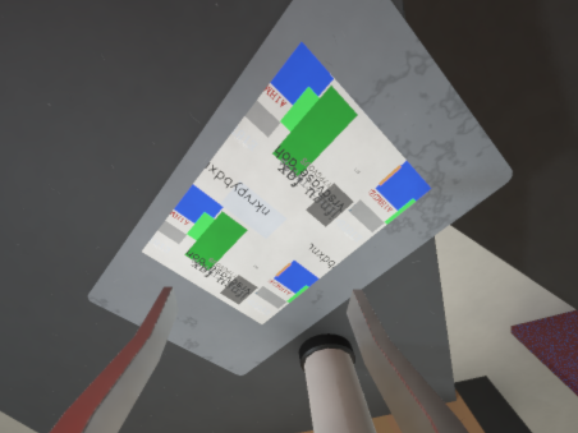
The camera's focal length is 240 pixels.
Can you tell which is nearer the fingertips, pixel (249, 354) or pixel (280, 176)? pixel (280, 176)
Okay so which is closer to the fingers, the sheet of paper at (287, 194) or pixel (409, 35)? the sheet of paper at (287, 194)
